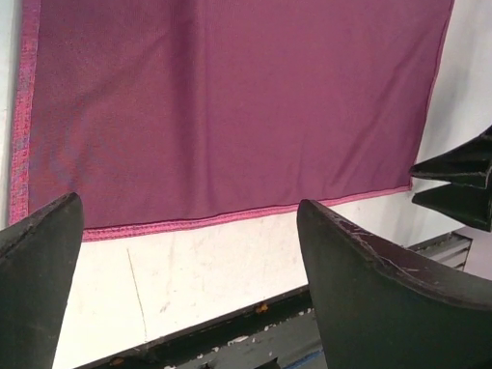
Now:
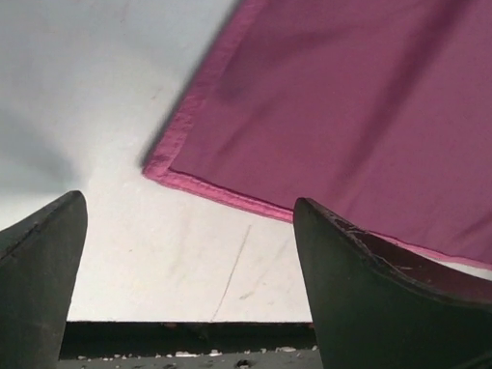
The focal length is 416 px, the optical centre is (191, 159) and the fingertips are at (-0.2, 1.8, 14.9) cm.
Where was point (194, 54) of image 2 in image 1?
out of view
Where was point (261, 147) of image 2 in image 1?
[98, 185]
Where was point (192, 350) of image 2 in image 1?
out of view
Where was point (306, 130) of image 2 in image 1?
[129, 159]
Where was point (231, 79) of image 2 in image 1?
[40, 150]
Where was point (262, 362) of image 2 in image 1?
[222, 360]
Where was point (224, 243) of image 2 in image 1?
[113, 271]
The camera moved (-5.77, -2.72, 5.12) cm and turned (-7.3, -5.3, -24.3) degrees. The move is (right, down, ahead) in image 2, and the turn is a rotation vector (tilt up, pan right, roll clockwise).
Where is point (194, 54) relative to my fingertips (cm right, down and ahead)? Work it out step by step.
Match in image 1: out of view, so can't triangulate
Estimated depth ≈ 14.6 cm
Right of the camera = (x − centre x) × depth ÷ focal length = (194 − 191) × 14.6 ÷ 416 = 0.1 cm
Down from the camera = (y − centre y) × depth ÷ focal length = (54 − 159) × 14.6 ÷ 416 = -3.7 cm
Offset = (right, down, depth) − fingertips = (0.1, -3.7, 14.6) − (-0.2, 1.8, 14.9) = (0.3, -5.5, -0.3) cm
Between the fingers? no
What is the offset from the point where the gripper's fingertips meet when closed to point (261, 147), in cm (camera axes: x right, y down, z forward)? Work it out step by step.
Match in image 1: (98, 185)
Lens distortion: small
With the camera's turn undone = (98, 185) rotated by (7.3, 5.3, 24.3) degrees = (145, 101)
Disparity in x = 145 − 261 = -116 px
Pixels from centre = 145 − 191 = -46 px
Depth = (focal length × move right − pixels from centre × move ahead) ÷ disparity = (416 × (-5.77) − (-46) × 5.12) ÷ (-116) = (-2400.32 − (-235.52)) ÷ (-116) = -2164.8 ÷ (-116) = 18.7 cm
Right of the camera = (x − centre x) × depth ÷ focal length = (261 − 191) × 18.7 ÷ 416 = 3.1 cm
Down from the camera = (y − centre y) × depth ÷ focal length = (147 − 159) × 18.7 ÷ 416 = -0.5 cm
Offset = (right, down, depth) − fingertips = (3.1, -0.5, 18.7) − (-0.2, 1.8, 14.9) = (3.3, -2.3, 3.8) cm
Between the fingers? no
